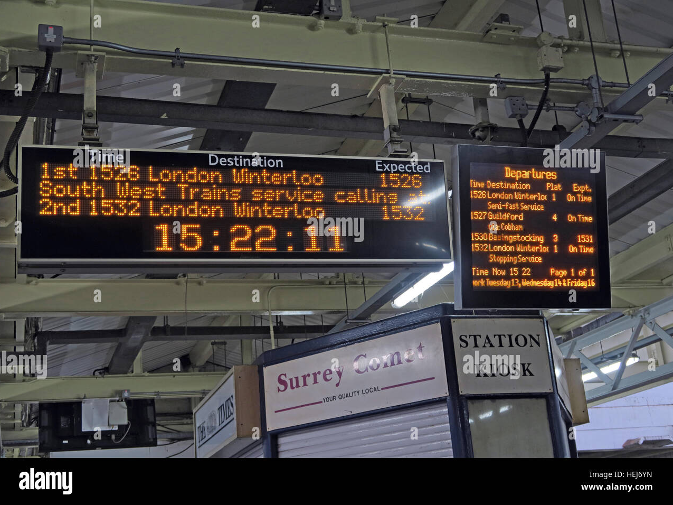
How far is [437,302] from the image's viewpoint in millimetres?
11400

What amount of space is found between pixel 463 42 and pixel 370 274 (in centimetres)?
558

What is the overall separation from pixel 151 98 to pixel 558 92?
11.8ft

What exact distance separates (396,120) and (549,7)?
244cm

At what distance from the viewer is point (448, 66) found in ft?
18.6

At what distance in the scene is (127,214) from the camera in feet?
13.8

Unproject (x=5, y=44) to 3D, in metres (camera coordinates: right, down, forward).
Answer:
(-2.11, -1.32, 4.79)

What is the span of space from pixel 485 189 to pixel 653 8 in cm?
293

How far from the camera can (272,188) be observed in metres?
4.48

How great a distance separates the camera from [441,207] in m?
4.73

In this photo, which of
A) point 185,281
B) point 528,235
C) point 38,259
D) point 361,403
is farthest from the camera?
point 185,281

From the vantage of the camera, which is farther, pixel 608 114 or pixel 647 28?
pixel 647 28

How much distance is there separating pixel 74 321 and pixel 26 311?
13.9 feet

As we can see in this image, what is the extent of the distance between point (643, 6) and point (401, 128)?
239 centimetres

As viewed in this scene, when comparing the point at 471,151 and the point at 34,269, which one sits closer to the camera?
the point at 34,269

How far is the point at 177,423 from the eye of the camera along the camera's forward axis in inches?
888

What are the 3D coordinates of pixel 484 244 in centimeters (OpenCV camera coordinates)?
(96, -5, 489)

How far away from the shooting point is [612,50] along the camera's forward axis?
601 cm

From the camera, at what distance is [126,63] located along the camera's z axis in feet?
16.5

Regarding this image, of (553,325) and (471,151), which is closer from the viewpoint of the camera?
(471,151)

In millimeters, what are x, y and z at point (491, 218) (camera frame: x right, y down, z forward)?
(1019, -220, 4942)

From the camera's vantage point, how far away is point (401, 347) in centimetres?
640

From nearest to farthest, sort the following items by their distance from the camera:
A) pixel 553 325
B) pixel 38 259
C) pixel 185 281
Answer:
pixel 38 259 < pixel 185 281 < pixel 553 325
